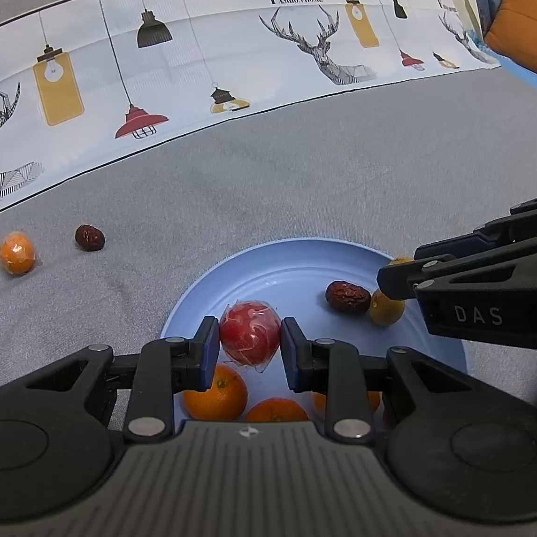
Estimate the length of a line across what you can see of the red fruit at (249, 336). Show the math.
Real span ≈ 3.0 cm
Edges: (249, 300), (249, 364)
Span in pixels = 364 − 300 = 64 px
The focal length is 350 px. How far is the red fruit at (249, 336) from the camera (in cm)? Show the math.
Distance = focal length × real span ÷ span in pixels = 350 × 3.0 ÷ 64 = 16.4 cm
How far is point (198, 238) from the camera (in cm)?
31.6
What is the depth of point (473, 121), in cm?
48.6
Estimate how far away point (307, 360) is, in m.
0.104
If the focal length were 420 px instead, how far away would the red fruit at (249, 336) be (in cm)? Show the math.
Distance = focal length × real span ÷ span in pixels = 420 × 3.0 ÷ 64 = 19.7 cm
